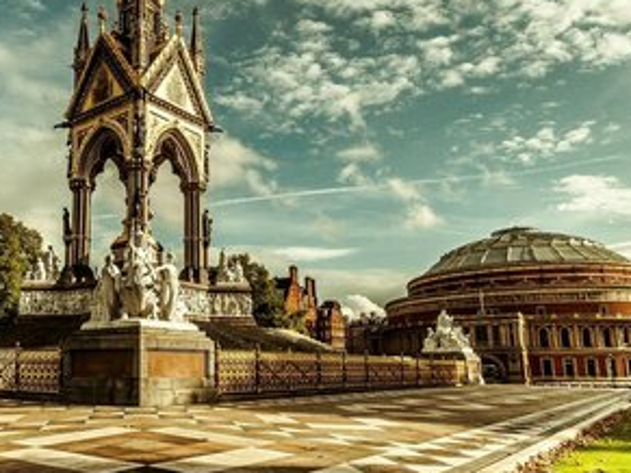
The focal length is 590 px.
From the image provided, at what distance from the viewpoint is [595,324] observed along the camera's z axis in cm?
6728

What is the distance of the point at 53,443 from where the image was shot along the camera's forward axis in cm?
636

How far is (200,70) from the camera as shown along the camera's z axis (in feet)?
105

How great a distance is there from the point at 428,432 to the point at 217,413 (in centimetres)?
386

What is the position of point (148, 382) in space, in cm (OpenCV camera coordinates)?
(-348, 304, 1172)

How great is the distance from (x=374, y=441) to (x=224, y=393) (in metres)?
6.74

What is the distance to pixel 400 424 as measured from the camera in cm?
1019

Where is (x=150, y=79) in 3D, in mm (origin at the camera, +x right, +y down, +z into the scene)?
(-7868, -7430, 27234)

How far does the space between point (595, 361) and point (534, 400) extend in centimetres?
5017

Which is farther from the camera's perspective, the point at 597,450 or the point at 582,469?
the point at 597,450

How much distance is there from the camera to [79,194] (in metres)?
26.7

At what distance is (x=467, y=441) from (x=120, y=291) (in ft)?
25.7

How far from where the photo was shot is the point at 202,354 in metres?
13.4

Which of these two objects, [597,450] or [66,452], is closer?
[66,452]

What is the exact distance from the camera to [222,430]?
815 cm

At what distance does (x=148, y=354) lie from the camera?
11.9 meters

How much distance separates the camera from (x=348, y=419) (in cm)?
1055

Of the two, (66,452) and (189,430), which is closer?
(66,452)

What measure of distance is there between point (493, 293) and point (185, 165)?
48.6 metres

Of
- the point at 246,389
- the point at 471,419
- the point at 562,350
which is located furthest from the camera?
the point at 562,350

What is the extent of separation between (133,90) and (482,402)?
1933 cm

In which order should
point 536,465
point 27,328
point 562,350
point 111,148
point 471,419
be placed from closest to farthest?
point 536,465, point 471,419, point 27,328, point 111,148, point 562,350

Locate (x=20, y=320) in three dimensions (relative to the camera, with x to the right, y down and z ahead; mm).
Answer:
(-12851, 3629, 23613)
